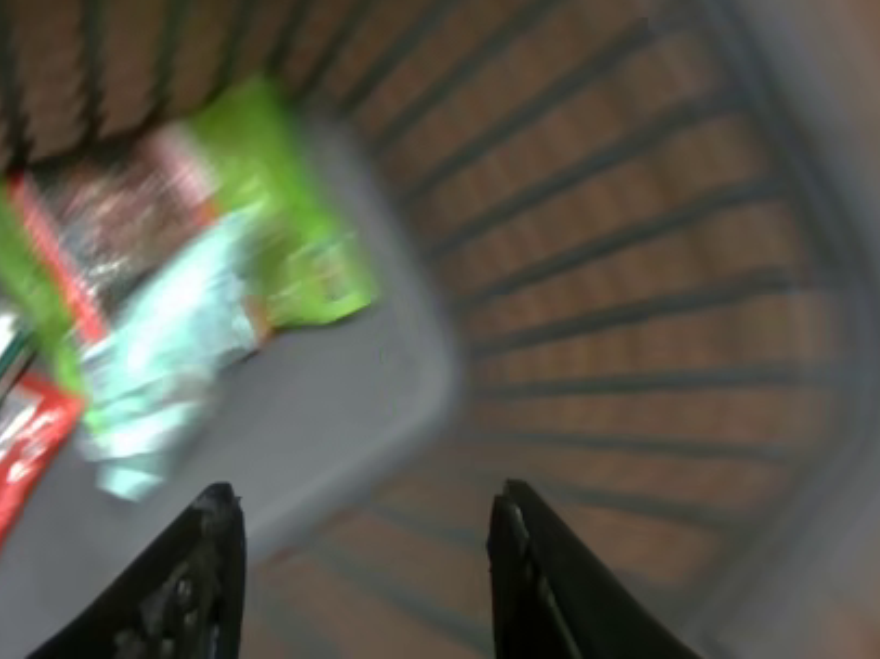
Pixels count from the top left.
Query: Gripper needs to go left or right to reach the red packet seen at (35, 419)?
Result: left
Query: In this picture, how far from the camera is the red packet seen at (35, 419)? Measure in cm.
Result: 32.7cm
